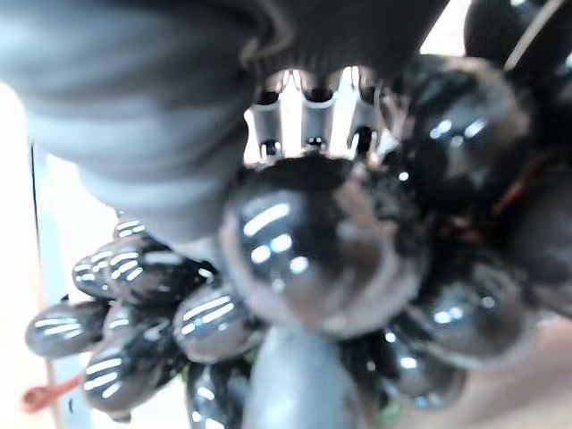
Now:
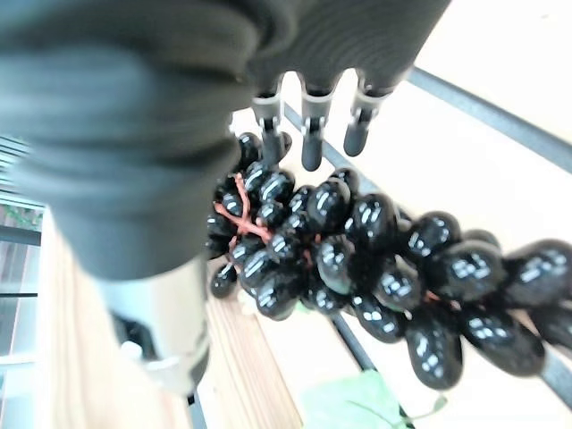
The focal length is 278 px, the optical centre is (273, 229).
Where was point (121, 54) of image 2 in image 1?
moved
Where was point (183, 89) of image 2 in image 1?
on the gripper
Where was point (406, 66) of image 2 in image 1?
moved
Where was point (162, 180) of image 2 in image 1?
moved
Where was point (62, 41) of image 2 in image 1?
moved
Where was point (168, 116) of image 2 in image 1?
on the gripper
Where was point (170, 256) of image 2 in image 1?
moved
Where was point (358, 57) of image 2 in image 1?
on the gripper
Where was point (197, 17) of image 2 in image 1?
on the gripper
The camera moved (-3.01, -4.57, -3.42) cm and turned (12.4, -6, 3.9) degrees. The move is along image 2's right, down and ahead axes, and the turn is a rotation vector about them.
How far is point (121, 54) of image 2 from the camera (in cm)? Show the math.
In image 1: it moved, so can't triangulate
Depth ≈ 3.9 cm
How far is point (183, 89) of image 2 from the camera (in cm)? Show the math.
In image 1: it moves with the camera, so can't triangulate
Depth ≈ 4.5 cm
